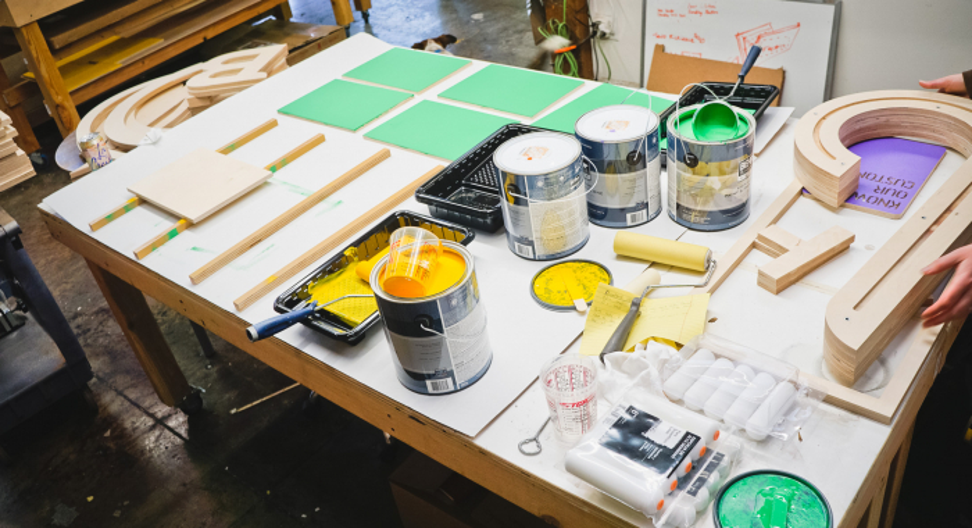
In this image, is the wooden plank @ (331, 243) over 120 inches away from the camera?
No.
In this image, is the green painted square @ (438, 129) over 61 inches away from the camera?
Yes.
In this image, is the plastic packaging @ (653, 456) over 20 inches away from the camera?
Yes.
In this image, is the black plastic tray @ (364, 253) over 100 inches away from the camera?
No.
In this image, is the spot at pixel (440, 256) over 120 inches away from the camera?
No.
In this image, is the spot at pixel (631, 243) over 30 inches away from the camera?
Yes.
